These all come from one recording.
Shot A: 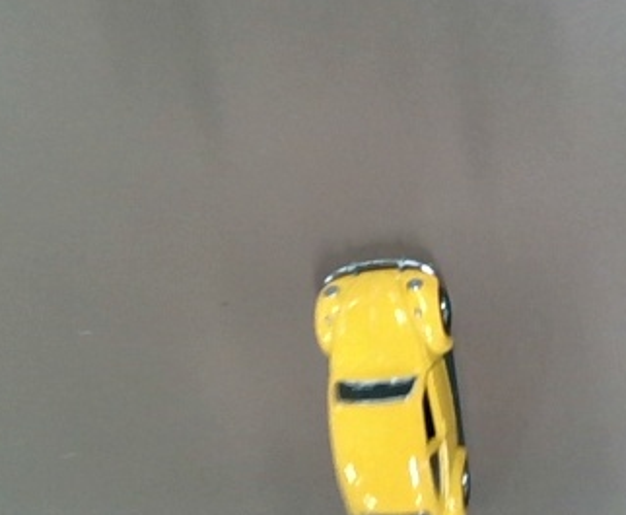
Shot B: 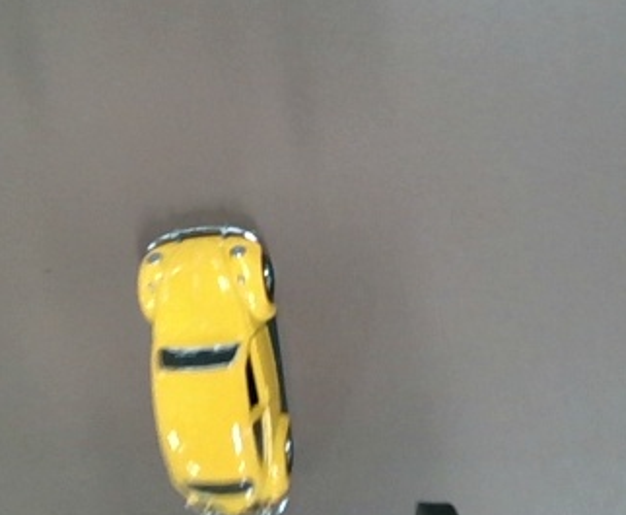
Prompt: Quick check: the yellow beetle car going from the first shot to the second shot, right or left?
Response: Left

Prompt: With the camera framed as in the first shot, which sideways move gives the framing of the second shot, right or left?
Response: Right

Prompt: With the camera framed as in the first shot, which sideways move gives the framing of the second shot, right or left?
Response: Right

